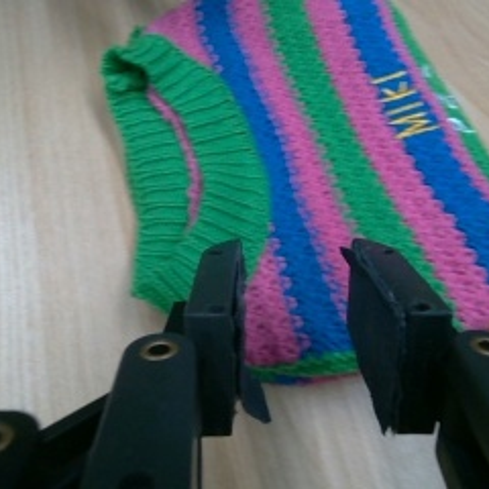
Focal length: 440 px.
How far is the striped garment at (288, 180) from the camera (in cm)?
16.4
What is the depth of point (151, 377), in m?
0.063
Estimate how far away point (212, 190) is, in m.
0.147
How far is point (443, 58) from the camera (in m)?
0.225
